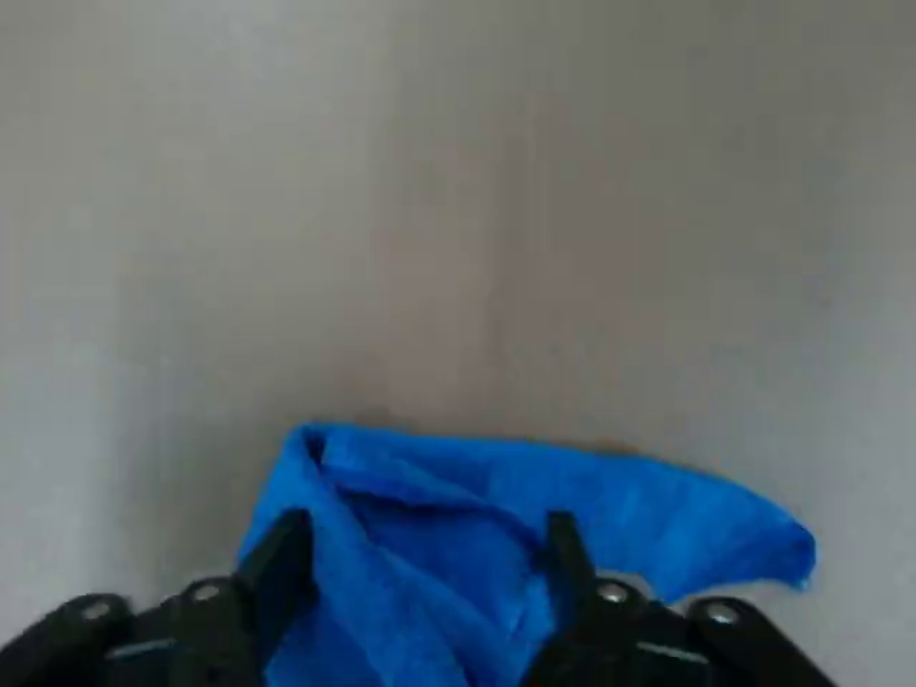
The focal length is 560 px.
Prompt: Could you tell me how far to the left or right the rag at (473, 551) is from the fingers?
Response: 12 mm right to line up with the rag at (473, 551).

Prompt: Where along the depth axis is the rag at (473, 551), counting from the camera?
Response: Depth: 155 mm.

